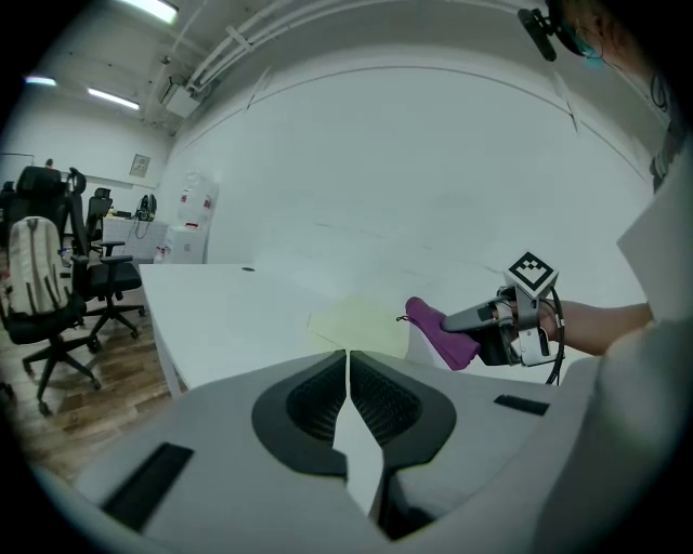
Range to the surface at 328,220 in cm? Number only.

73.9

Looking at this photo, what's the depth of the purple cloth in cm? Number only. Don't guess: give 'null' if it isn't shown.

23.5

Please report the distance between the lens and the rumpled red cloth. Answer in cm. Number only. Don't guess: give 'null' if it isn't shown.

null

